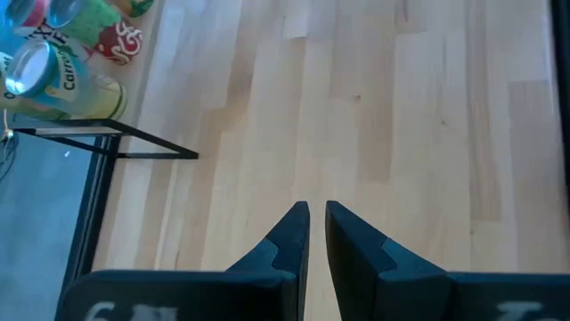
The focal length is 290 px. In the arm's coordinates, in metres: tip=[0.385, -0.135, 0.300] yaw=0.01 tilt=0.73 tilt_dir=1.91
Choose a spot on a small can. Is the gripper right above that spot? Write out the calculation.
Small can: at (50, 78)
Where the gripper would land: (360, 248)
Offset right in the picture ~ -0.298 m
Offset up in the picture ~ 0.169 m
Picture right, in the arm's axes = (cos(yaw), sin(yaw)) = (cos(0.01), sin(0.01)) = (1.000, 0.010)
Picture up, in the arm's axes = (-sin(yaw), cos(yaw)) = (-0.010, 1.000)
Move = offset right * picture right + offset up * picture up = -0.298 * (1.000, 0.010) + 0.169 * (-0.010, 1.000) = (-0.300, 0.166) m
Goal = tip + move = (0.385, -0.135) + (-0.300, 0.166) = (0.085, 0.031) m
Length of the move = sqrt((-0.300)**2 + 0.166**2) = 0.343 m
Lined up (within 0.02 m)? 0.343 >= 0.02, so no
